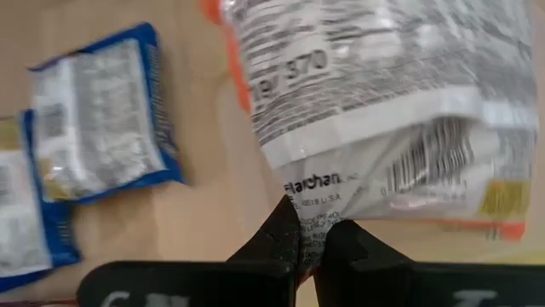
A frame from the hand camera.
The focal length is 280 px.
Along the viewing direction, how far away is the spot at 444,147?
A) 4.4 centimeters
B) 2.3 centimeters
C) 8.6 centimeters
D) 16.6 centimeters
C
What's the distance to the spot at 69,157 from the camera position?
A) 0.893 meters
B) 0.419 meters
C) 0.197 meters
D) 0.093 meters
C
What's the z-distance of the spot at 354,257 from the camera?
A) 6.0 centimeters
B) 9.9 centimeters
A
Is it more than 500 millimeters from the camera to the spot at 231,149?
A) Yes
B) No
B
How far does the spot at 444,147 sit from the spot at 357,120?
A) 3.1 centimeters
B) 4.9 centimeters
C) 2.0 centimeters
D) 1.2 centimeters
A
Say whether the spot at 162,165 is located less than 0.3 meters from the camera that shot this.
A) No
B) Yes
B
